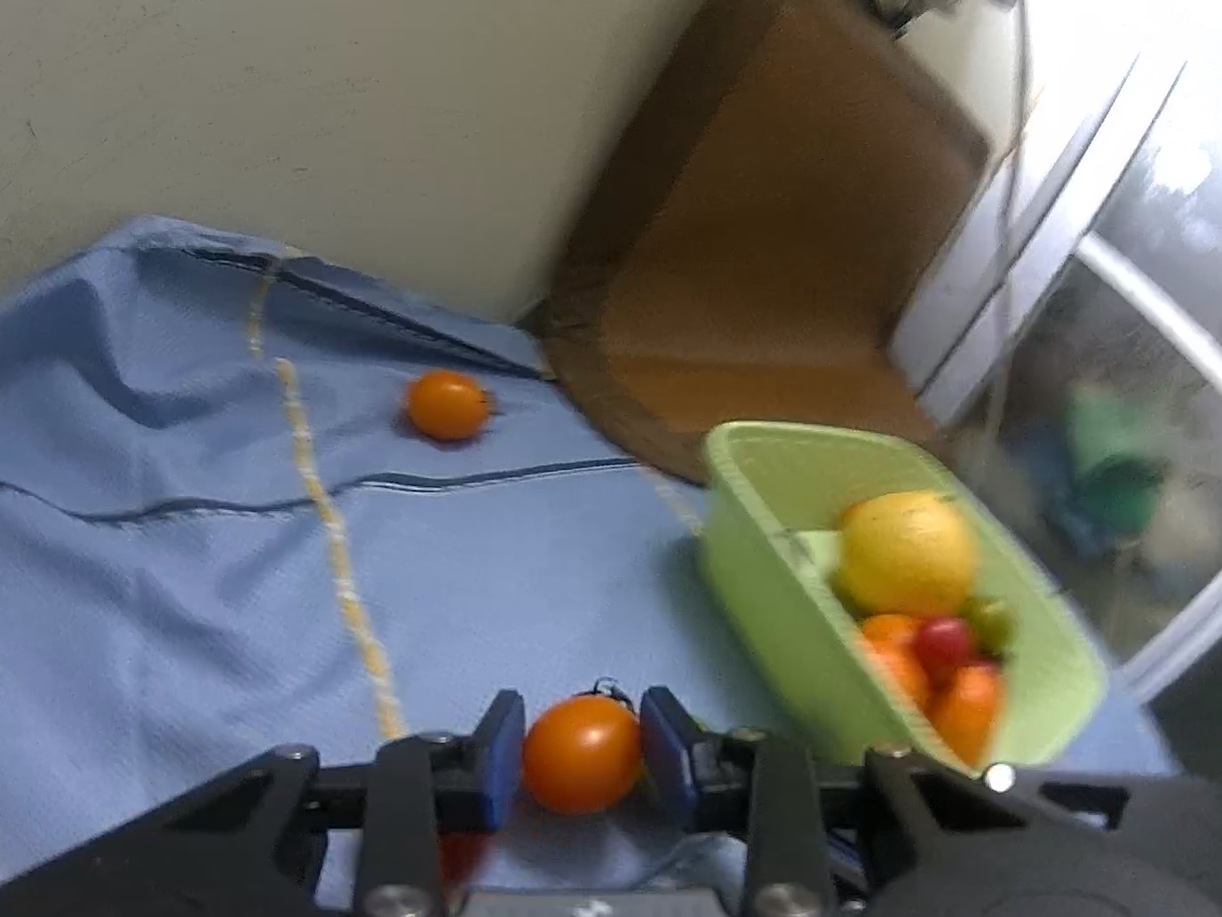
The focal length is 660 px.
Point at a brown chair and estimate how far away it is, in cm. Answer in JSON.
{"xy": [763, 235], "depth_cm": 36.6}
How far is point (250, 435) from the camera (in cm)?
22.1
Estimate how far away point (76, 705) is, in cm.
12.8
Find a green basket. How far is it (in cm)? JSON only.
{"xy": [763, 581], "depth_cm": 22.2}
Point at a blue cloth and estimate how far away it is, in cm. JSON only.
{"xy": [132, 563], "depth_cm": 16.2}
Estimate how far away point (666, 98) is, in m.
0.268
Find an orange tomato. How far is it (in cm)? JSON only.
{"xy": [581, 758], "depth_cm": 14.3}
